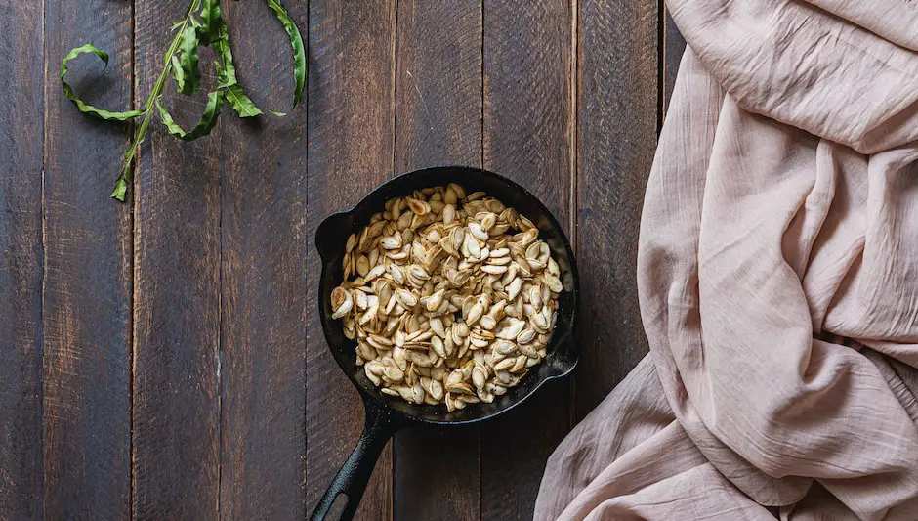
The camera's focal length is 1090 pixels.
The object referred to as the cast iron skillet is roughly 26.7cm long.
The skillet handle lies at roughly 75.0cm from the camera.
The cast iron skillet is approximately 18.1cm in width.
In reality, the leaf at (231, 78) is 1.4cm wide.
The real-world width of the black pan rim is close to 18.2cm.
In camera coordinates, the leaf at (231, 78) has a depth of 79.8cm.
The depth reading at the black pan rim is 75.1cm.
